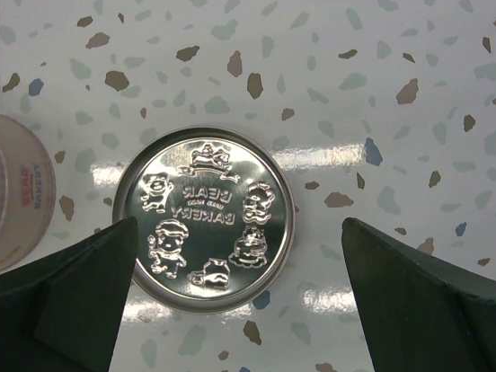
Is the embossed tin lid inside 4 inches of the manipulator's finger tips? Yes or no?
=> No
